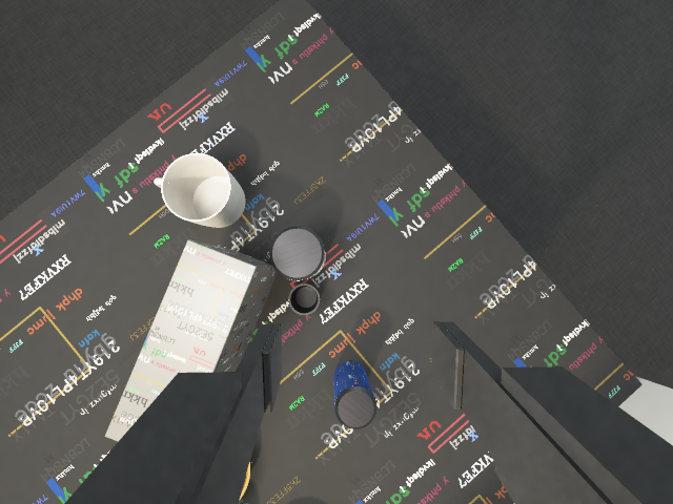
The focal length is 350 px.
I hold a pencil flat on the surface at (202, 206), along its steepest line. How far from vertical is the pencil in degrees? 90
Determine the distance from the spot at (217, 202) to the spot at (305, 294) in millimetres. 210
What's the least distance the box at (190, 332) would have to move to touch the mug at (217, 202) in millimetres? 35
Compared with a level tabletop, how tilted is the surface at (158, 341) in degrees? 0
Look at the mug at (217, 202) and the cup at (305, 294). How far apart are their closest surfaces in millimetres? 144
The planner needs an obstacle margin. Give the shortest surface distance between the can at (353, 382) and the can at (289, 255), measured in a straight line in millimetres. 146
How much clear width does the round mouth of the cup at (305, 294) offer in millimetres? 41
